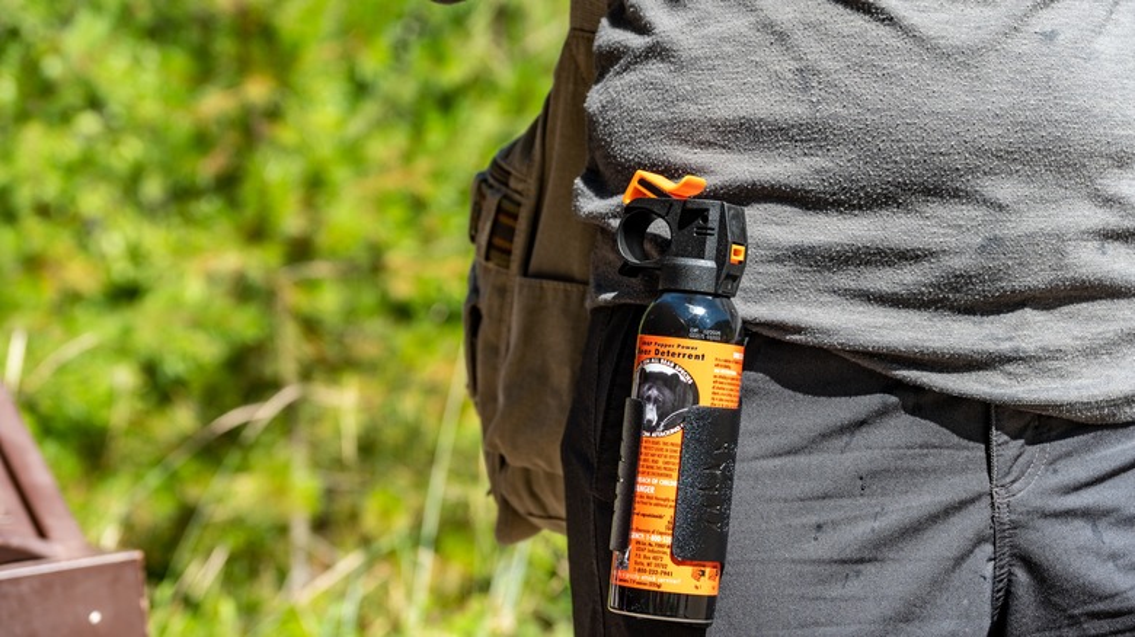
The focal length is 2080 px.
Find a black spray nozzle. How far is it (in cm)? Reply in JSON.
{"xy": [689, 243], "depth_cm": 105.3}
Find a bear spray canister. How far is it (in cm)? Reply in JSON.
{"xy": [678, 403], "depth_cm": 103.6}
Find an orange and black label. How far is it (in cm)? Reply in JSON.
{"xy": [661, 455], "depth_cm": 103.7}
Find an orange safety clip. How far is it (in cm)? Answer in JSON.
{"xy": [662, 186], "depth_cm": 105.5}
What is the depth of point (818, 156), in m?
1.053
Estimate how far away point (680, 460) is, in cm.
103.5
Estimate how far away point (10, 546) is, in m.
1.169
